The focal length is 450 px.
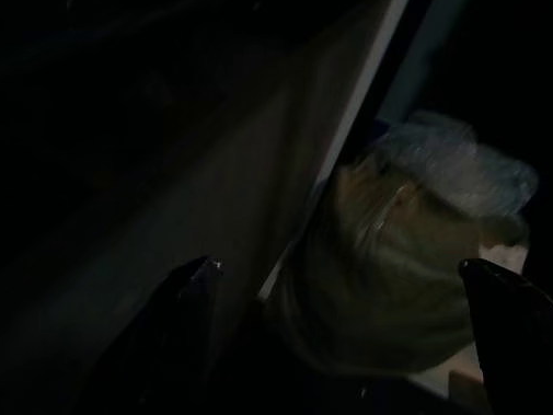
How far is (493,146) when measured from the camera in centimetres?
91.6

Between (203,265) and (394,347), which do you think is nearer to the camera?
(203,265)

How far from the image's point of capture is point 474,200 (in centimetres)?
82.8

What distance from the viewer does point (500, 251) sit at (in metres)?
0.818

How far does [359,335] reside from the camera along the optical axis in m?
0.836

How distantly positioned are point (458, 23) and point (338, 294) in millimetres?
608

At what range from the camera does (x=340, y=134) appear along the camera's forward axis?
0.937 meters

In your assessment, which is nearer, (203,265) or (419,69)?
(203,265)

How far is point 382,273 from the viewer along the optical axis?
77.3 centimetres

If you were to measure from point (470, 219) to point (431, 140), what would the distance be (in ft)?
0.569

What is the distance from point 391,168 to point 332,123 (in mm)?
157

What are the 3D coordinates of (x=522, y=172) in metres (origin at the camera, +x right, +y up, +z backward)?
(0.493, 0.071, -0.852)

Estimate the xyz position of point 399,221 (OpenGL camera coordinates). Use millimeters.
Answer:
(227, -26, -803)

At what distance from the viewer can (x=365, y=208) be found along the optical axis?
82.2cm

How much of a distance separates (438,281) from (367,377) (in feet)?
1.059

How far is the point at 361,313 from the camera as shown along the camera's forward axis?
0.814 metres

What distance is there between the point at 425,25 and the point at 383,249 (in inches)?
17.19

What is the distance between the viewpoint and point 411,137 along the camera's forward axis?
897mm

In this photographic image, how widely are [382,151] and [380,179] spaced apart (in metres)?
0.088

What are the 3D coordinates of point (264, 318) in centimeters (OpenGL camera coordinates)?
(-2.6, -24.6, -98.2)

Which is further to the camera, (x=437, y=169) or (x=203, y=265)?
(x=437, y=169)
